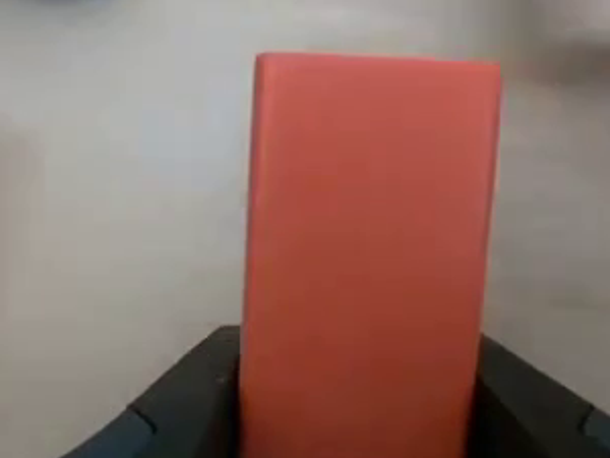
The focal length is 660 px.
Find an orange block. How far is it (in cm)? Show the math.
Pixel: (375, 151)
Edge pixels: (246, 291), (479, 304)
Size in pixels = √((479 − 246)² + (304 − 291)²) = 233 px
Physical size ≈ 2.8 cm
Distance from the camera = focal length × physical size ÷ size in pixels = 660 × 2.8 ÷ 233 = 7.9 cm
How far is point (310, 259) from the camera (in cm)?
8.0
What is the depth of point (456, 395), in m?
0.080
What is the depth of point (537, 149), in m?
0.137
